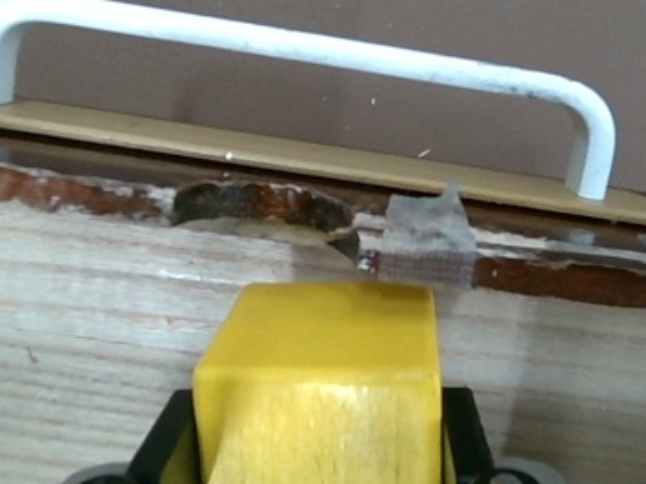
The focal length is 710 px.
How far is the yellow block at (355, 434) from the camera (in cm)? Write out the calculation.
Real span ≈ 4.8 cm
Endpoints: (199, 438), (443, 433)
Apparent span = sqrt((443 - 199)^2 + (438 - 433)^2) = 244 px
Distance = focal length * real span / apparent span = 710 * 4.8 / 244 = 14.0 cm
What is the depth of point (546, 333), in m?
0.221
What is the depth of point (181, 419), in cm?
14.2
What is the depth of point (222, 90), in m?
0.323
